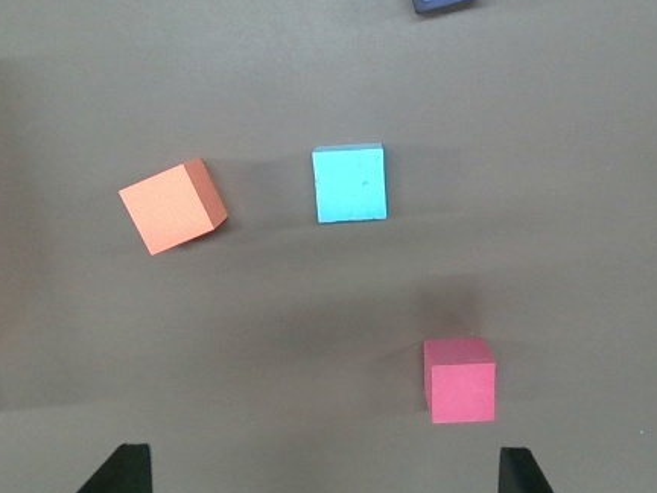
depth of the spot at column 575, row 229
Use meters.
0.553 meters
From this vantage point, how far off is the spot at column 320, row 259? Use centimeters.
57.0 centimeters
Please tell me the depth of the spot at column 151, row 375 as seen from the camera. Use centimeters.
60.5 centimeters
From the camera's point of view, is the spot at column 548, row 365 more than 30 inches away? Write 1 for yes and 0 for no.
0
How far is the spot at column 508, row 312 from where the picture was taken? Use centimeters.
57.7 centimeters
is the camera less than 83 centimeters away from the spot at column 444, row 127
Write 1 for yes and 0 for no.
1
